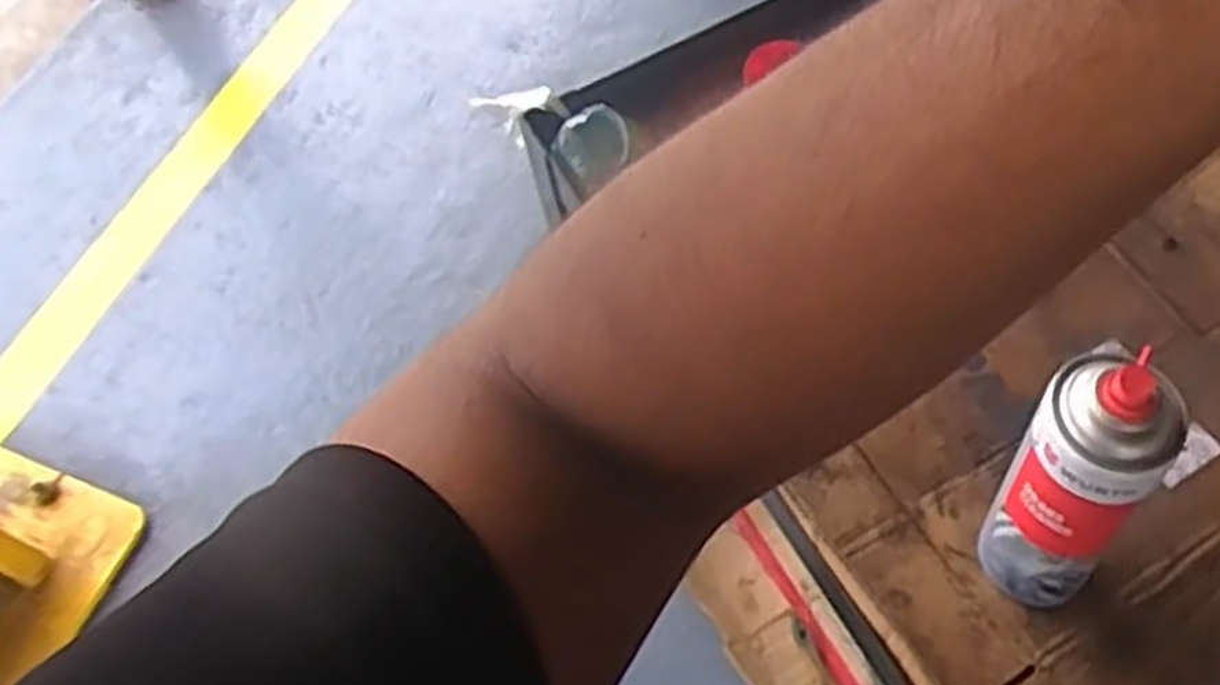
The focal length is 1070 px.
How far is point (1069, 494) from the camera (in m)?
0.542
